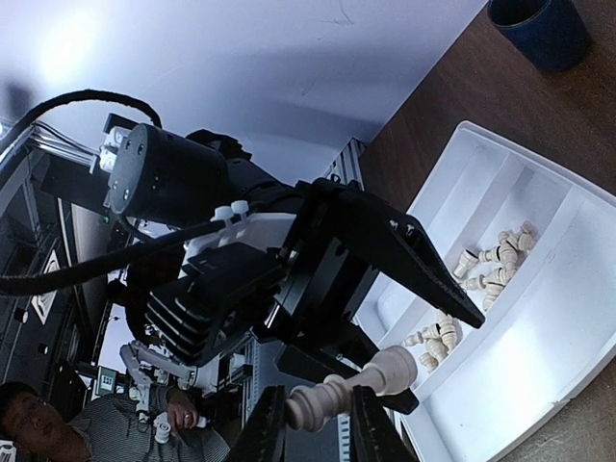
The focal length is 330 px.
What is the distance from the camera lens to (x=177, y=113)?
59.4 centimetres

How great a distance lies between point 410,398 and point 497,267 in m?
0.187

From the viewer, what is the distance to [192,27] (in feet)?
1.516

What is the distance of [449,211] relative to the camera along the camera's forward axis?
0.364 metres

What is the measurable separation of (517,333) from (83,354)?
442.5cm

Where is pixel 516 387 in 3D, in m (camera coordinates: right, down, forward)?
(0.174, 0.136, 0.220)

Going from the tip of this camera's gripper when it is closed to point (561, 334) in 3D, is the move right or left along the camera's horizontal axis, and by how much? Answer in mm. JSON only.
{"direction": "right", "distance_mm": 199}

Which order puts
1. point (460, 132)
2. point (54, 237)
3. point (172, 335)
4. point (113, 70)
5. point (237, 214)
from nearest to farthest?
1. point (172, 335)
2. point (237, 214)
3. point (460, 132)
4. point (113, 70)
5. point (54, 237)

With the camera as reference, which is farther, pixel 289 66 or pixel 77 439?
pixel 77 439

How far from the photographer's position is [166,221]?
0.181 m

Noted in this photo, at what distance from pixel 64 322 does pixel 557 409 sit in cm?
416.4

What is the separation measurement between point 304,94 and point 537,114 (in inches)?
16.27

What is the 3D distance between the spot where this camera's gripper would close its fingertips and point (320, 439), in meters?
0.442

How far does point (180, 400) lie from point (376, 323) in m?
0.819

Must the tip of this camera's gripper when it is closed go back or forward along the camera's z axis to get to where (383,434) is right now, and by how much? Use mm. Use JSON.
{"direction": "back", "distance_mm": 28}

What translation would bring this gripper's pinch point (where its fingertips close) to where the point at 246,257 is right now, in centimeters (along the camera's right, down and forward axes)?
(-2.6, -4.4, 2.9)

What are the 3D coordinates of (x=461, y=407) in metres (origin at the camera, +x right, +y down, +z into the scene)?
(0.143, 0.173, 0.261)

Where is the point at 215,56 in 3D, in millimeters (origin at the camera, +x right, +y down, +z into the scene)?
(-174, -306, 508)

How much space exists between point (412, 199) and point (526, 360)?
27.1 centimetres

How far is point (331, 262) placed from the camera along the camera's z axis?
16.3 cm

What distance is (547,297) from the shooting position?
224 mm

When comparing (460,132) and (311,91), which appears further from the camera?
(311,91)

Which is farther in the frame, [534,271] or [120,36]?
[120,36]

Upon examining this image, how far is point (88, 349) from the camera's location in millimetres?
3183

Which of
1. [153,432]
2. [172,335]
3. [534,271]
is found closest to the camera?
[172,335]

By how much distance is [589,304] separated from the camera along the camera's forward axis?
18.6cm

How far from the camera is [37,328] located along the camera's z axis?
8.021 feet
